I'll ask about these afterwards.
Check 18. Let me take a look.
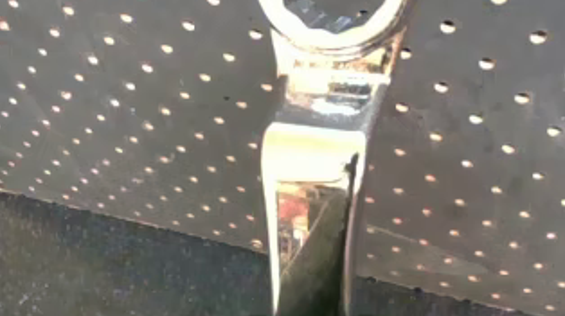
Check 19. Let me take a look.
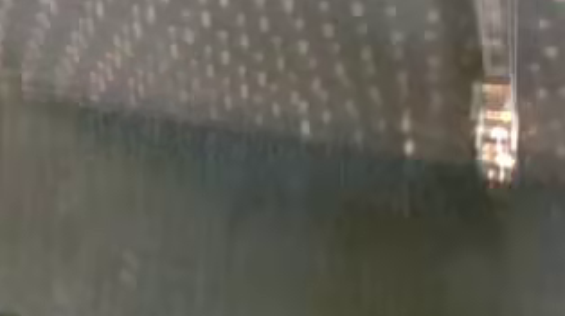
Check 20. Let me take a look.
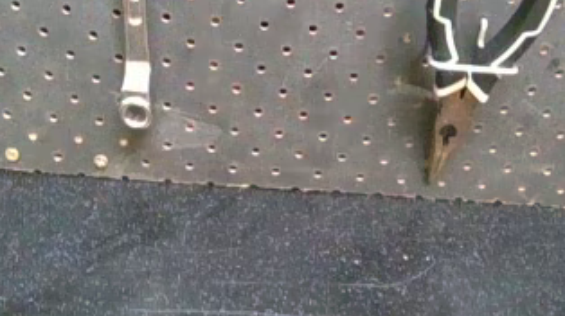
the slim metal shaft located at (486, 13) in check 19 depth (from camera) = 6.8 in
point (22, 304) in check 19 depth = 12.1 in
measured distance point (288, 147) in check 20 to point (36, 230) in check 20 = 5.7 in
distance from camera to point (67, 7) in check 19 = 9.5 in
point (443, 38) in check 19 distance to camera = 7.4 in
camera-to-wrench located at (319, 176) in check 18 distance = 3.2 in
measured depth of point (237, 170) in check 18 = 10.8 in
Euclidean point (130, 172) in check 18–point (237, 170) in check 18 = 2.8 in
